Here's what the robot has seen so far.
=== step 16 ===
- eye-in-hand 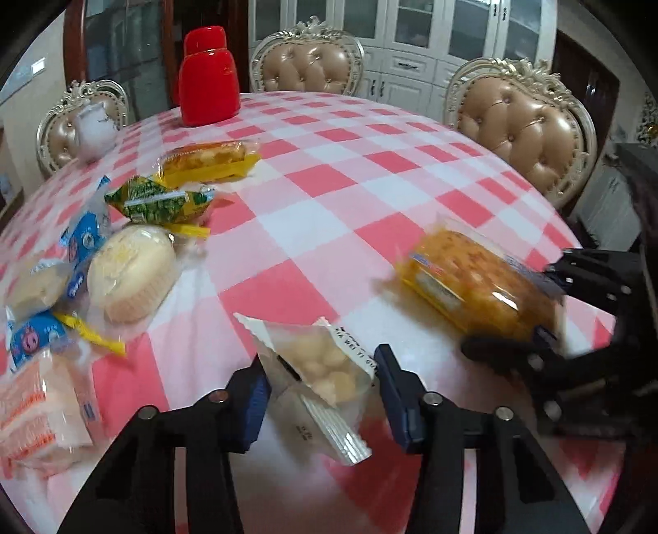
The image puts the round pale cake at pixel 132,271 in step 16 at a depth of 12.0 centimeters.
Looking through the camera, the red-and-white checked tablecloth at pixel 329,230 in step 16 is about 19.5 centimeters away.
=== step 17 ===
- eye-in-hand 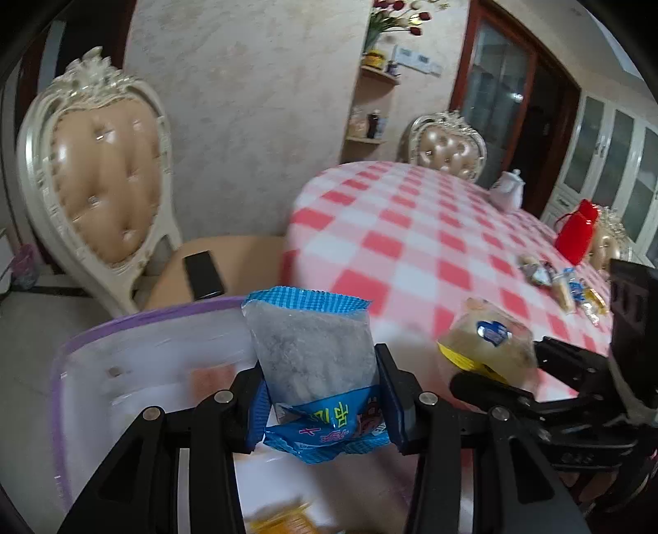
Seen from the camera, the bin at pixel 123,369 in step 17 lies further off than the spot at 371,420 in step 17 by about 10.4 centimeters.
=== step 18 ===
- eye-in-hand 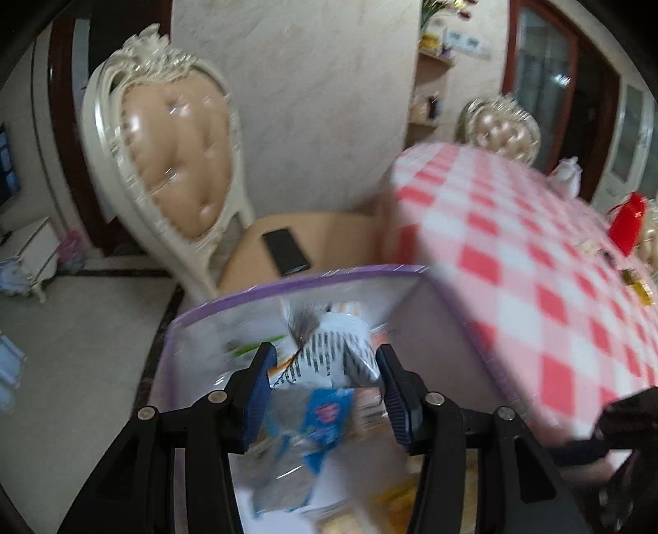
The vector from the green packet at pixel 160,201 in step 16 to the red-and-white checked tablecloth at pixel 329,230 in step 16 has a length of 12.9 centimeters.
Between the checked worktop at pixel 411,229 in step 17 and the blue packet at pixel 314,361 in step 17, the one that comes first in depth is the blue packet.
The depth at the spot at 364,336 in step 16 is 13.9 centimeters.
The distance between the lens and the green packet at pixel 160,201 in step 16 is 14.1 centimeters.
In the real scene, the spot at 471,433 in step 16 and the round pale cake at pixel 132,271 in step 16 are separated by 18.1 centimeters, point to point.
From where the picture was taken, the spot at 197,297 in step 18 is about 49.0 centimeters away.
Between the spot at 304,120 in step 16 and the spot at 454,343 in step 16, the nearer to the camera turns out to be the spot at 454,343 in step 16.
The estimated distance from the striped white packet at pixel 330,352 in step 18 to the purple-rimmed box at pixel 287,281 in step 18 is 10.2 centimeters.
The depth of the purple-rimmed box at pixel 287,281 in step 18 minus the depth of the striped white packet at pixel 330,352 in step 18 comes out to 9.0 centimeters.
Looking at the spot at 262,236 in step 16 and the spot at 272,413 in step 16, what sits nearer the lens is the spot at 272,413 in step 16.
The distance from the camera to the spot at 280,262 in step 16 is 17.3 centimeters.
